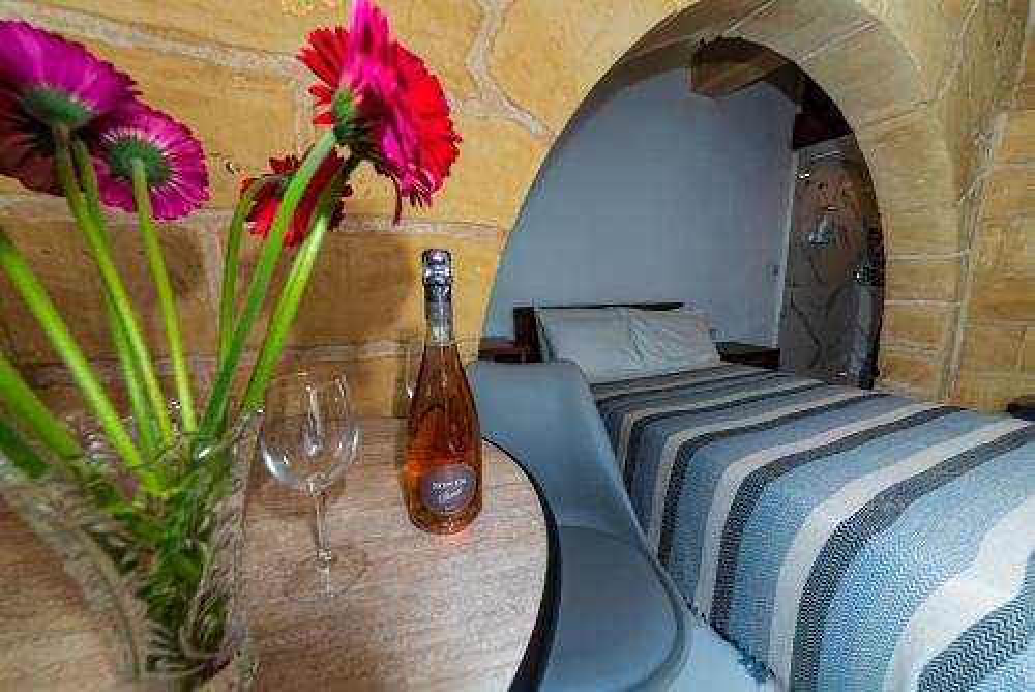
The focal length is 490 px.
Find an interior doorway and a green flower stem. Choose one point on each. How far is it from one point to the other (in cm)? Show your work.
Interior doorway: at (833, 268), depth ≈ 324.2 cm
Green flower stem: at (110, 309), depth ≈ 33.6 cm
Gap in the image plane ≈ 241.9 cm
Depth gap = 324.2 - 33.6 = 290.6 cm
Distance = sqrt(gap in the image plane^2 + depth gap^2) = sqrt(241.9^2 + 290.6^2) = 378.1 cm
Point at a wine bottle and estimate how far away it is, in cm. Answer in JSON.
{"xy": [441, 419], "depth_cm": 60.9}
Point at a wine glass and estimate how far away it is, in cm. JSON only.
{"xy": [313, 467], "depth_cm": 49.4}
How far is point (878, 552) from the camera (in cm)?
76.0
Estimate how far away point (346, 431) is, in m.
0.507
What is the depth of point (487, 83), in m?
0.795
